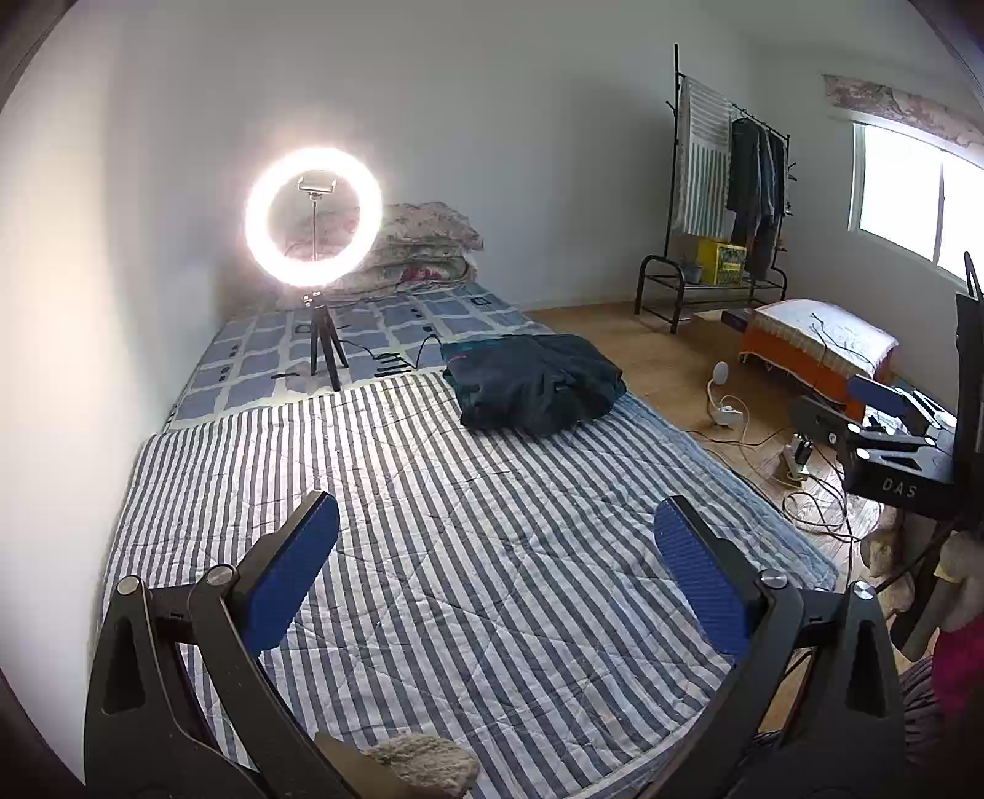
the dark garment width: 12.3 in
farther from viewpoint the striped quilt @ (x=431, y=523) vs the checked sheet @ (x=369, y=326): the checked sheet
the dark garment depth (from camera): 25.1 in
